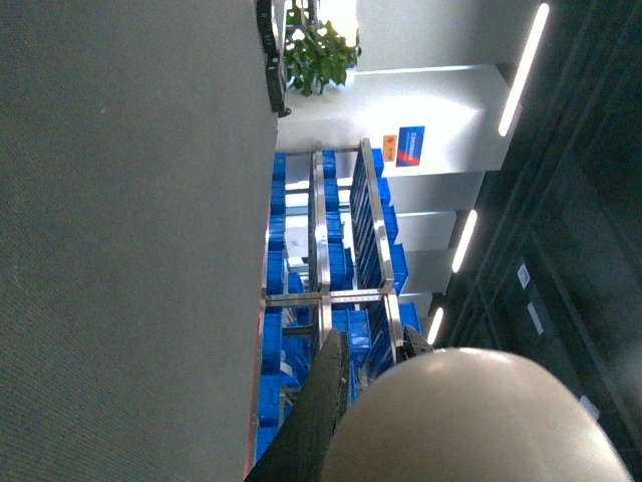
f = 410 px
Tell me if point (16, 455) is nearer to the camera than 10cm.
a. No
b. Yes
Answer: a
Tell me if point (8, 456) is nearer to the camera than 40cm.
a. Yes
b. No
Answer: a
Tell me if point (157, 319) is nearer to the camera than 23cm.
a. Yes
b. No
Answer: b
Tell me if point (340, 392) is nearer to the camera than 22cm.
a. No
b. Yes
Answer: b
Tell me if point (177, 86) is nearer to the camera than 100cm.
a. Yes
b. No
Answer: a
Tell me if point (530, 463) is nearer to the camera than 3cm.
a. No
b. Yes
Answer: a
